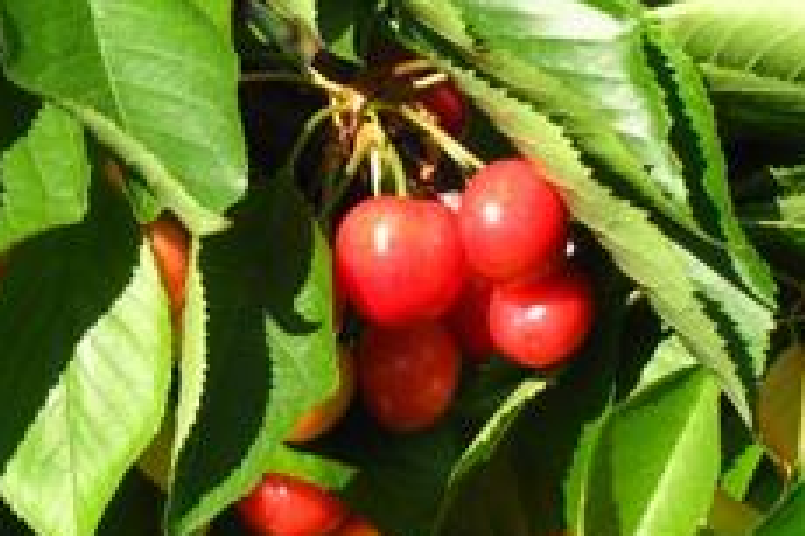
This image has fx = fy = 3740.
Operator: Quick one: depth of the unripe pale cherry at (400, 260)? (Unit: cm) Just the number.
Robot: 61.8
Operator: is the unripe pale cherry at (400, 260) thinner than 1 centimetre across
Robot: no
